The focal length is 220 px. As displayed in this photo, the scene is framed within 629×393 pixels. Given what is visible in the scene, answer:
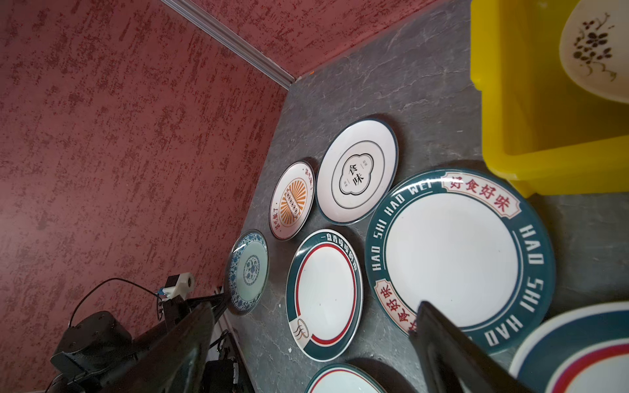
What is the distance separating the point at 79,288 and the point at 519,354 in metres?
0.868

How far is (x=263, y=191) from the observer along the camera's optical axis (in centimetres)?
68.9

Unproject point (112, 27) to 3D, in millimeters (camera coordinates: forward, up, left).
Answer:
(547, 381, 492)

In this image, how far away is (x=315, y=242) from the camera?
0.406 meters

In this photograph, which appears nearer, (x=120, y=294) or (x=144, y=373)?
(x=144, y=373)

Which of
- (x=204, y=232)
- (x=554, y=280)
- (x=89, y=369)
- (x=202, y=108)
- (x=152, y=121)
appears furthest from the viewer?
(x=204, y=232)

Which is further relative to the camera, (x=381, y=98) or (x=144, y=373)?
(x=381, y=98)

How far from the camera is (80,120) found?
0.535 meters

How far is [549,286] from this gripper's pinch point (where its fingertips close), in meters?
0.198

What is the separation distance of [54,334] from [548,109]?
1025 millimetres

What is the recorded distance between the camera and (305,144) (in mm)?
566

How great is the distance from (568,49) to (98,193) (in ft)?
2.861

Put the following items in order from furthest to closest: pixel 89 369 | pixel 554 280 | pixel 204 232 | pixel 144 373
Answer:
pixel 204 232
pixel 89 369
pixel 554 280
pixel 144 373

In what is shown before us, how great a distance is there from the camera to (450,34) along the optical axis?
324 mm

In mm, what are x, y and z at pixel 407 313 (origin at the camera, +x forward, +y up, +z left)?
(249, -130, -110)

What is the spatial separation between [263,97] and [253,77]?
0.066 metres

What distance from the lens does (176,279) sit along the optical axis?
0.463 metres

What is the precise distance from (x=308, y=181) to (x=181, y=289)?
1.106 feet

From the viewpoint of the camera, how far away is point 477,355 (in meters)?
0.062

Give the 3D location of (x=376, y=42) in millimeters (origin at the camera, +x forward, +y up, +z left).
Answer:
(460, 291, -137)

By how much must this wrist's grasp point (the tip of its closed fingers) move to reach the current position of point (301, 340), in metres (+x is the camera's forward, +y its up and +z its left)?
(0.265, -0.178, 0.013)

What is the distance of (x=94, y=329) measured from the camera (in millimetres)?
319

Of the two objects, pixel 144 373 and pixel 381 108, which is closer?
pixel 144 373

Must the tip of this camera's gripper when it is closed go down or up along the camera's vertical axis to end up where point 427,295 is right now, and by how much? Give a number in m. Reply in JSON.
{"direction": "down", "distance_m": 0.057}

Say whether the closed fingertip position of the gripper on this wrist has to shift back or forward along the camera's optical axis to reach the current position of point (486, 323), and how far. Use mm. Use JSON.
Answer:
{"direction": "forward", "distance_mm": 102}

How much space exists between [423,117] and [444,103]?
29mm

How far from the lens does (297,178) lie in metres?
0.535
